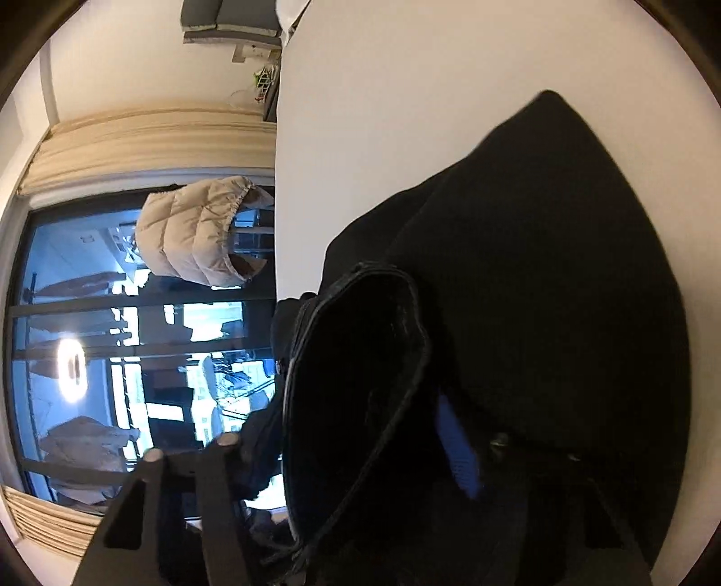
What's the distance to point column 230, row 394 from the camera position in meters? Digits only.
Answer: 2.57
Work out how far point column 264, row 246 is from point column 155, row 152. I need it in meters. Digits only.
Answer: 1.00
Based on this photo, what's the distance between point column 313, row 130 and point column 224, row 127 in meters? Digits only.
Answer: 1.61
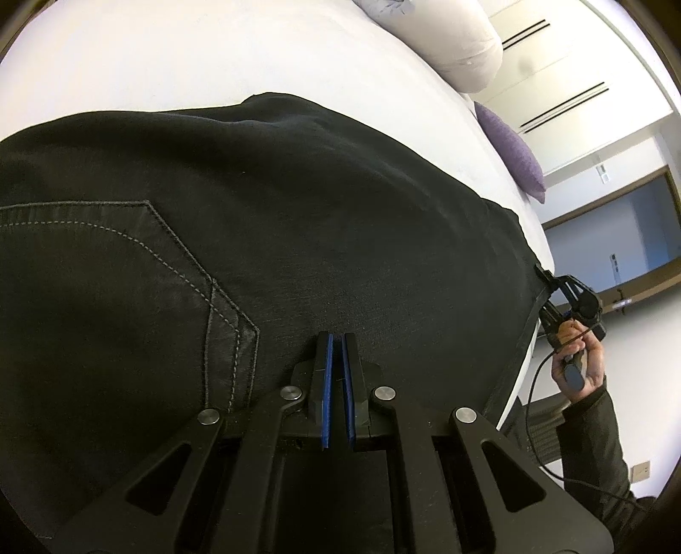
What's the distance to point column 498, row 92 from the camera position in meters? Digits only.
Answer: 1.62
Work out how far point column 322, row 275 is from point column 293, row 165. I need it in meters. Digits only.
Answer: 0.06
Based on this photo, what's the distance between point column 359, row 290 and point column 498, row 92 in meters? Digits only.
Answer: 2.70
